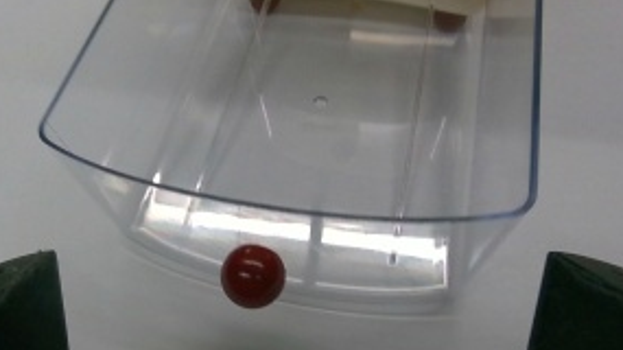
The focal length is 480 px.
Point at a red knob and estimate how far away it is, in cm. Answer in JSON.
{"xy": [252, 276], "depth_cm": 12.4}
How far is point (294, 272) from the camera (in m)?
0.166
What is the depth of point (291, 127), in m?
0.204
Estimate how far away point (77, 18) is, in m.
0.267
